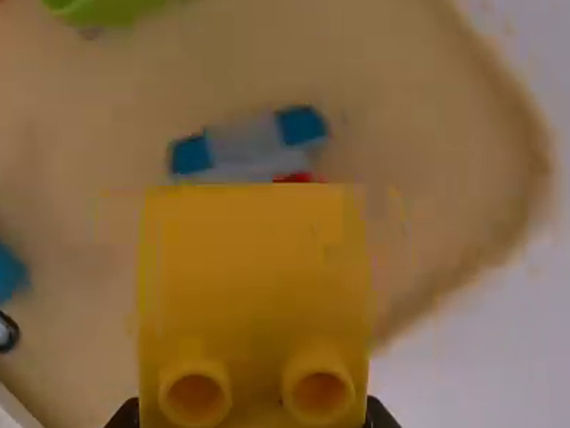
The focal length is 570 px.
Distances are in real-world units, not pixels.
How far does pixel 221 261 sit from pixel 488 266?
122 mm

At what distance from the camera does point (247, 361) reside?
7.7 centimetres

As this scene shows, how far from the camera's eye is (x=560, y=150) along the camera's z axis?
0.18m

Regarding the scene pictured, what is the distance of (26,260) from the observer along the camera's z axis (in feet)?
0.60

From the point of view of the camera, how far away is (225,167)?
166 millimetres

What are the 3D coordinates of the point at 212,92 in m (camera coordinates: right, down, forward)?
(-0.023, -0.038, 0.178)

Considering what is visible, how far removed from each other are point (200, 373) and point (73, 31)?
5.71 inches

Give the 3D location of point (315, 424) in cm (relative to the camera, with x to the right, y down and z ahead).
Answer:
(0.4, 2.8, 7.6)

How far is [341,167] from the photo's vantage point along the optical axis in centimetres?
17.7

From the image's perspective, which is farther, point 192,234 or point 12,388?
point 12,388

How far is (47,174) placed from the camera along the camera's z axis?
0.18 metres

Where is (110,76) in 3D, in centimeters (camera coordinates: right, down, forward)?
(-5.6, -4.4, 17.9)

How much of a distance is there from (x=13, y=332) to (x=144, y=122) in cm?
7.9

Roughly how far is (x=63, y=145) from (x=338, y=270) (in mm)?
132

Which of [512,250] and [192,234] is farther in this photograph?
[512,250]

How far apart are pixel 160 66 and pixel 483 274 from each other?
0.12m

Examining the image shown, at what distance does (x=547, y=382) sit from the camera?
179 millimetres

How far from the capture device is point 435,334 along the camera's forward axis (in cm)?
17.9

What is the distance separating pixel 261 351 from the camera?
0.08 m

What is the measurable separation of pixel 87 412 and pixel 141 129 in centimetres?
9.4
